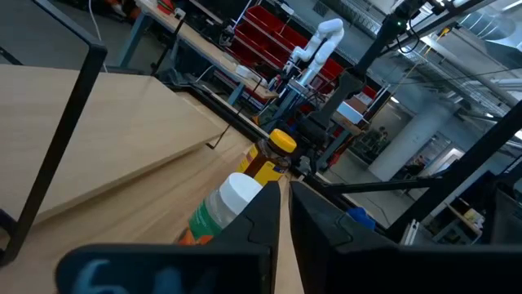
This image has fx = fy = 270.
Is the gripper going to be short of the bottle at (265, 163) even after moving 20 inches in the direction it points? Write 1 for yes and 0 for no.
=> 0
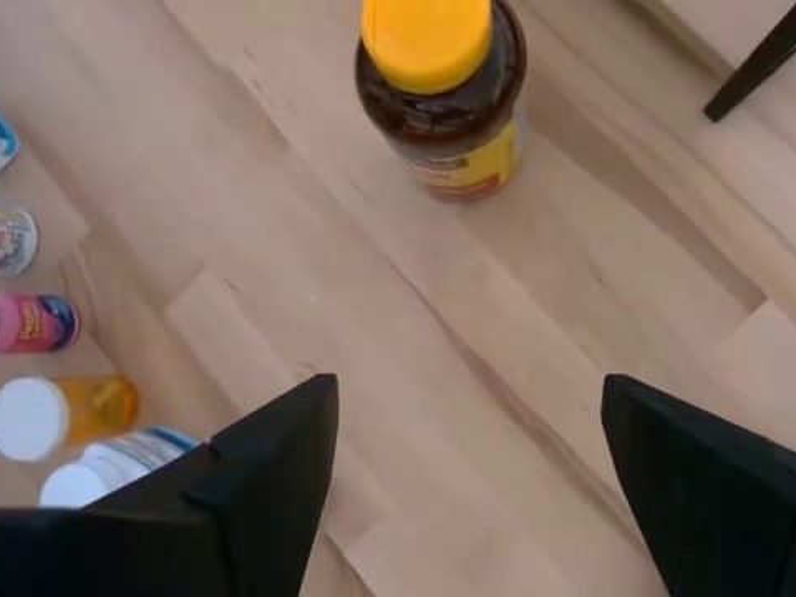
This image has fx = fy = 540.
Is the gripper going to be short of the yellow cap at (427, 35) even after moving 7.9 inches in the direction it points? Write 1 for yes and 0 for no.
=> 0
